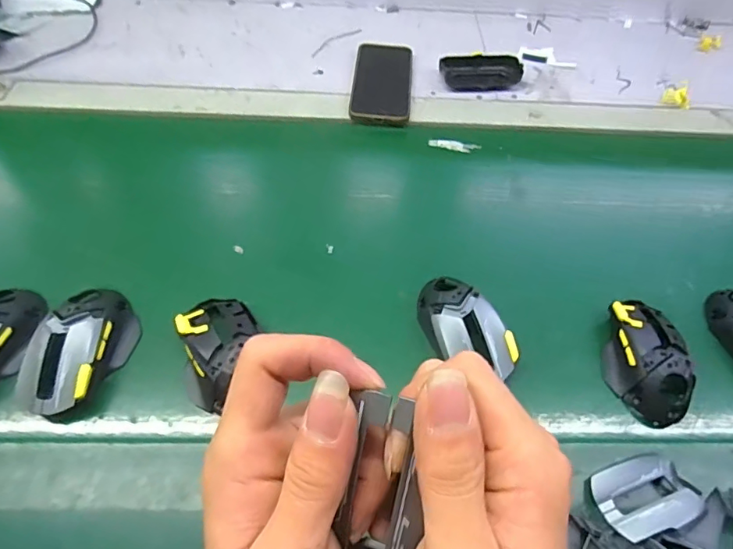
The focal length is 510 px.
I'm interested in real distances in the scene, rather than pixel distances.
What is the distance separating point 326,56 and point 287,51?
0.055 meters

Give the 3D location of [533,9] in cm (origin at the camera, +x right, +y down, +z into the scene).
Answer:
(26.9, -42.5, 80.6)

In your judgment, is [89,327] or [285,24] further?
[285,24]

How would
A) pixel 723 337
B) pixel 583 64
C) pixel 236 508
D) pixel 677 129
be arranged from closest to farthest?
pixel 236 508 → pixel 723 337 → pixel 677 129 → pixel 583 64

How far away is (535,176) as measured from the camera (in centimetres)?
60.2

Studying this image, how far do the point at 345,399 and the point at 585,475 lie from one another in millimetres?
309

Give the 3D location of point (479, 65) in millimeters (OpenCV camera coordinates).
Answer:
(153, -282, 680)

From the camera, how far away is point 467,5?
2.675 ft

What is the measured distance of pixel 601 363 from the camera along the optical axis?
1.528ft

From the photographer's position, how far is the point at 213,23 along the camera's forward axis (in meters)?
0.758

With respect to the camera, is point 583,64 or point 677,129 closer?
point 677,129

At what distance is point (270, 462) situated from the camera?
177 mm

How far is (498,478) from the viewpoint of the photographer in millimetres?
163

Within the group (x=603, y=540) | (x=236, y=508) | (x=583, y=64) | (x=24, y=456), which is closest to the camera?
(x=236, y=508)

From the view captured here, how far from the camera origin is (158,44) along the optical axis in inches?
28.22

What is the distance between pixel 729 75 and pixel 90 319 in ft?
2.824

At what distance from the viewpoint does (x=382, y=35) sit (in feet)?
2.467

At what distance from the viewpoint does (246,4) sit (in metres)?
0.799

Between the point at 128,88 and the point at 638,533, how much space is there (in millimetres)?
724

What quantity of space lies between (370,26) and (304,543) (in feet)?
2.498

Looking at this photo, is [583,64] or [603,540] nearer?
[603,540]

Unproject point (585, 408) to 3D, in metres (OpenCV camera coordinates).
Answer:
(0.197, 0.120, 0.450)

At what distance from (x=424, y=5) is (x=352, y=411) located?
0.805m
